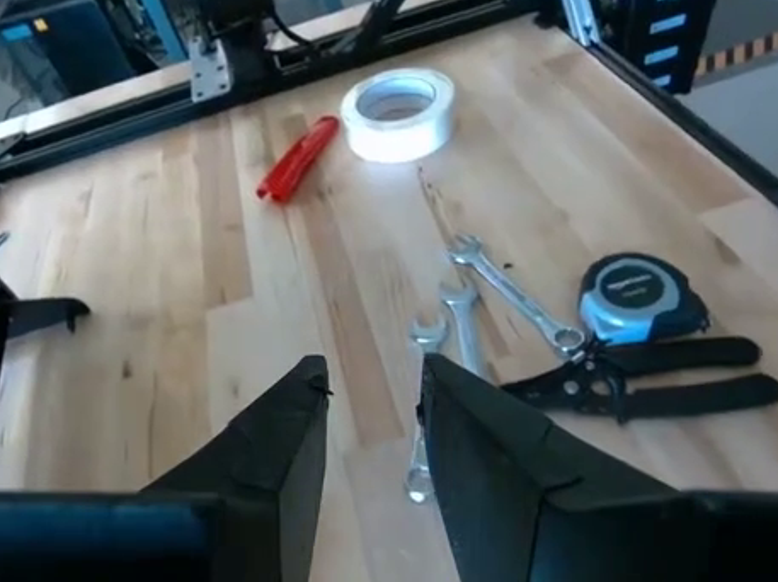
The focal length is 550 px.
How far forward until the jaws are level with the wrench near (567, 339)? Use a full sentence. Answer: The approach-axis offset between the TCP and the wrench near (567, 339) is 24.3 centimeters.
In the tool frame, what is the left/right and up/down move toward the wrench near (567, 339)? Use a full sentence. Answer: The sideways and vertical offset from the gripper's axis to the wrench near (567, 339) is 15.0 centimeters right and 10.7 centimeters down.
